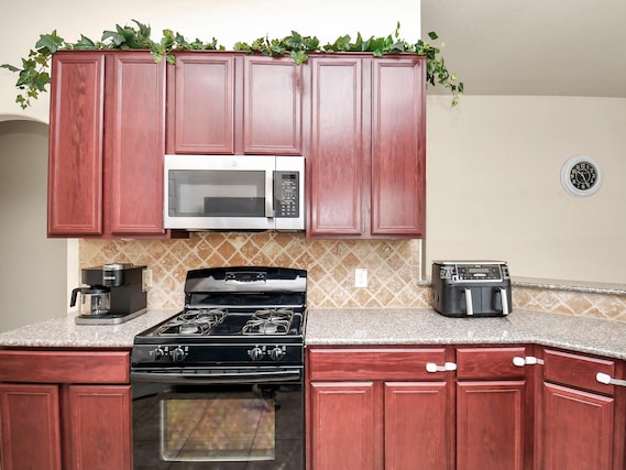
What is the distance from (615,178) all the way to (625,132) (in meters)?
0.53

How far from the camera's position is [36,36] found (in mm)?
2333

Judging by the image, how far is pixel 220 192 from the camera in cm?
187

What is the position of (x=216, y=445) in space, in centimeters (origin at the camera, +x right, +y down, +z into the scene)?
(-45, 97, 157)

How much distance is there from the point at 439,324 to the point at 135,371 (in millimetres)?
1543

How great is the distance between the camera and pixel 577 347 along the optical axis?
1465mm

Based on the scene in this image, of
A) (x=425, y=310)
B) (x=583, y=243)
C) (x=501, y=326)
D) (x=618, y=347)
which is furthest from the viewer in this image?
(x=583, y=243)

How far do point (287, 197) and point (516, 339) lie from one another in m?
1.34

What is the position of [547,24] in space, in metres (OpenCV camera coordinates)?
(1.75, -1.57, 2.50)

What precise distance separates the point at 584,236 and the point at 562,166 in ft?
2.58

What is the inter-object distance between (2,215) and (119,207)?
3009 millimetres

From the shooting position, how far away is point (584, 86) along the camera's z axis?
3.44 m

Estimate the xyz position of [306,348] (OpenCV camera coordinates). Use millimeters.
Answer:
(-31, 547, 1629)

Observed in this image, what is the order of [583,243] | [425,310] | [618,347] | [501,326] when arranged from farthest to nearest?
1. [583,243]
2. [425,310]
3. [501,326]
4. [618,347]

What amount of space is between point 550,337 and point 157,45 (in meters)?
2.51

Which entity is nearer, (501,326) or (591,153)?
(501,326)

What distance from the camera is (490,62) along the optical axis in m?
3.02

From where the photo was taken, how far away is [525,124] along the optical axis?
367 centimetres

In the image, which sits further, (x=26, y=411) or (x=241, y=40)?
(x=241, y=40)

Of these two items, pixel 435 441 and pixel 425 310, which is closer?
pixel 435 441

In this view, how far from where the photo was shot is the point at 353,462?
159 centimetres

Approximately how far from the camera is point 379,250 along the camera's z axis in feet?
7.41

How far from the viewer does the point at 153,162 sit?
190 centimetres
